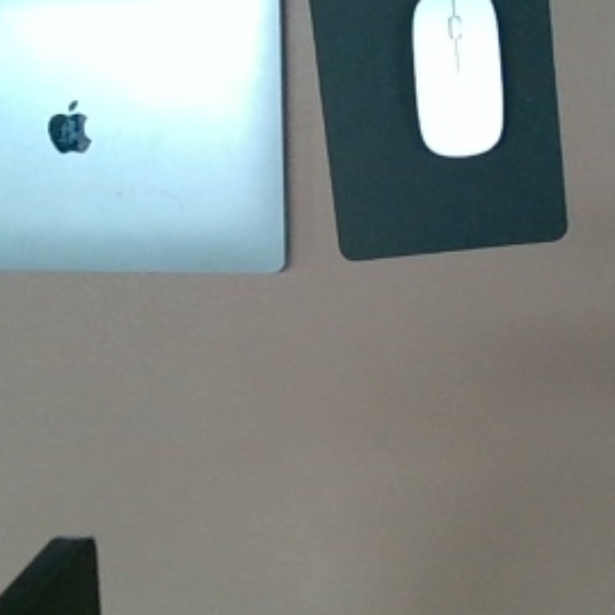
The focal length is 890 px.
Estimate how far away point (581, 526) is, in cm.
67.6
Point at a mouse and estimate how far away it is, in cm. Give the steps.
Position in the image: (456, 19)
Edges: (414, 74), (501, 70)
Size in the image = √((501 - 414)² + (74 - 70)²) = 87 px
Physical size ≈ 5.9 cm
Depth = focal length · physical size / size in the image = 890 · 5.9 / 87 = 60.4 cm
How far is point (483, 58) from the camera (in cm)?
59.9
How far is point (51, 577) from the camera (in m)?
0.133
